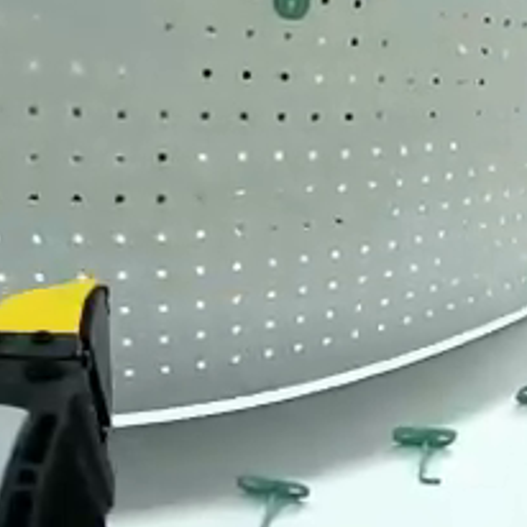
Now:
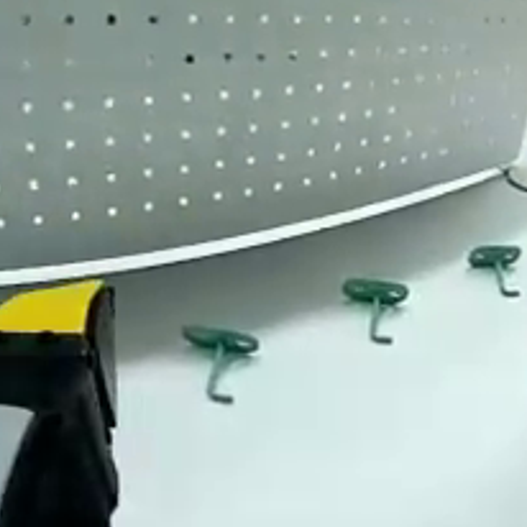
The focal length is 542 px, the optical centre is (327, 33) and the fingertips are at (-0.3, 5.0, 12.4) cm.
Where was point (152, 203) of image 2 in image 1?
[204, 361]
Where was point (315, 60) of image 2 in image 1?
[360, 222]
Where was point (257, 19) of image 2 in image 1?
[302, 189]
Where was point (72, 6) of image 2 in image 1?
[121, 186]
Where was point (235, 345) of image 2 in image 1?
[286, 492]
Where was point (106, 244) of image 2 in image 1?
[156, 394]
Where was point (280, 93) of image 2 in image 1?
[326, 256]
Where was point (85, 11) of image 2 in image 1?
[134, 191]
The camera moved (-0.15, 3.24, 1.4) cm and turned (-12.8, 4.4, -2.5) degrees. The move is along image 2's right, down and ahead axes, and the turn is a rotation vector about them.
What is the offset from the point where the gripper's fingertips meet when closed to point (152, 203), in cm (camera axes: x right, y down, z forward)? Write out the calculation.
Same point in image 1: (204, 361)
Lens distortion: too large to triangulate
Depth by eye ~ 34.1 cm
Right of the camera ~ -11.9 cm
Down from the camera ~ 11.5 cm
Offset = (right, down, depth) - fingertips = (-11.9, 11.5, 34.1) - (-0.3, 5.0, 12.4) = (-11.6, 6.5, 21.7) cm
Between the fingers? no
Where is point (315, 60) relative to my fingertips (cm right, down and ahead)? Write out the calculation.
Same point in image 1: (360, 222)
Lens distortion: too large to triangulate
Depth by eye ~ 38.9 cm
Right of the camera = (x - centre x) * depth / focal length = (315 - 327) * 38.9 / 542 = -0.9 cm
Down from the camera = (y - centre y) * depth / focal length = (60 - 33) * 38.9 / 542 = 1.9 cm
Offset = (right, down, depth) - fingertips = (-0.9, 1.9, 38.9) - (-0.3, 5.0, 12.4) = (-0.6, -3.1, 26.5) cm
Between the fingers? no
